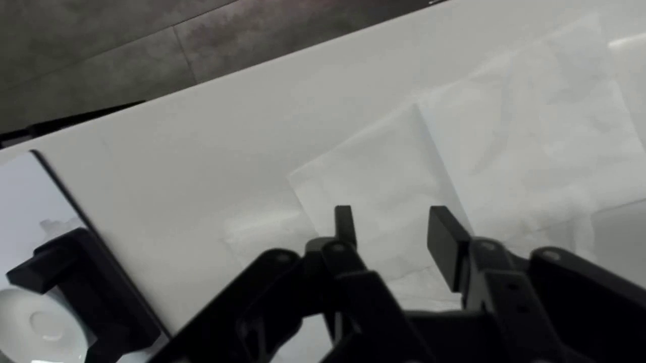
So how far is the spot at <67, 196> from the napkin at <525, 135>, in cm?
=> about 39.1 cm
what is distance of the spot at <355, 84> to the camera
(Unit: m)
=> about 0.268 m
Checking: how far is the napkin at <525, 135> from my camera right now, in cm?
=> about 25.8 cm
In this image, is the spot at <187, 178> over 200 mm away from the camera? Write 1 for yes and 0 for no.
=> 1
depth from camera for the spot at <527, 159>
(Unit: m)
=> about 0.263 m
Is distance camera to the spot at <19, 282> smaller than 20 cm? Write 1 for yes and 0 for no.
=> 0
